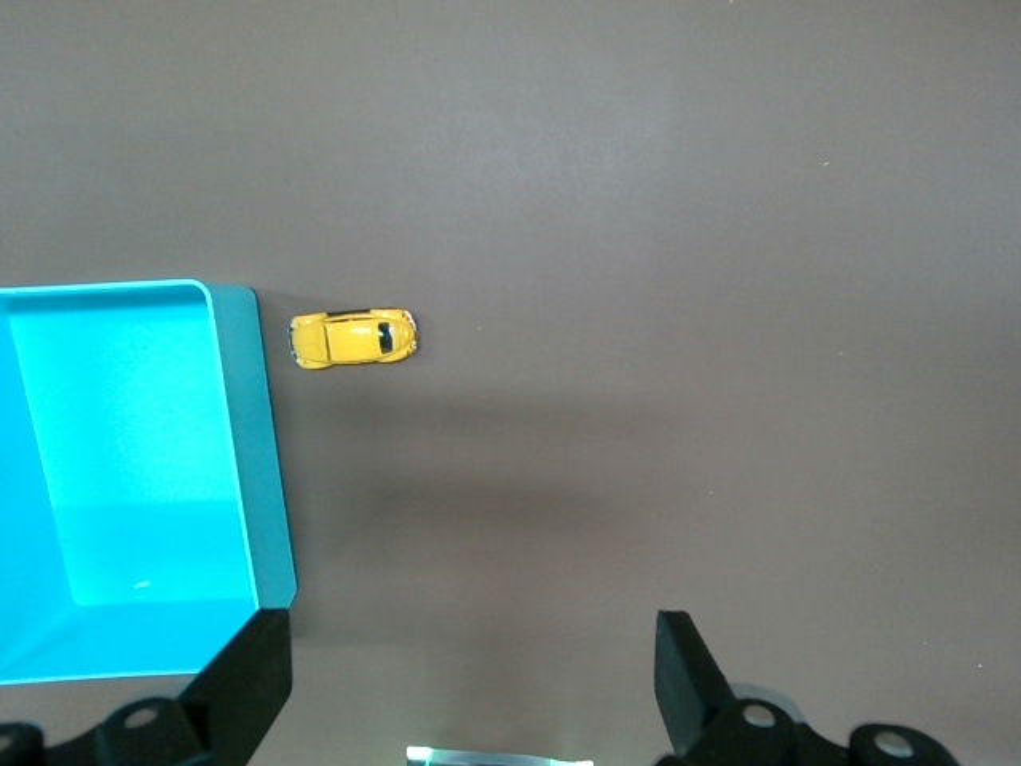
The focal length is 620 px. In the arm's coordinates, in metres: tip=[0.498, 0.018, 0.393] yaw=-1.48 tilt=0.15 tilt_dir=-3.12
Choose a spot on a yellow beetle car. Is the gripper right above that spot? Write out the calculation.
Yellow beetle car: pixel (362, 335)
Spot straight below the gripper: (508, 352)
Gap right in the image ≈ -0.122 m
Gap up in the image ≈ 0.021 m
Image right, in the arm's axes = (cos(yaw), sin(yaw)) = (cos(-1.48), sin(-1.48)) = (0.091, -0.996)
Image up, in the arm's axes = (-sin(yaw), cos(yaw)) = (0.996, 0.091)
Move = gap right × image right + gap up × image up = -0.122 × (0.091, -0.996) + 0.021 × (0.996, 0.091) = (0.010, 0.123) m
Target = tip + move = (0.498, 0.018) + (0.010, 0.123) = (0.508, 0.141) m
Length of the move = √(0.010² + 0.123²) = 0.123 m
Lined up (within 0.02 m)? 0.123 ≥ 0.02, so no
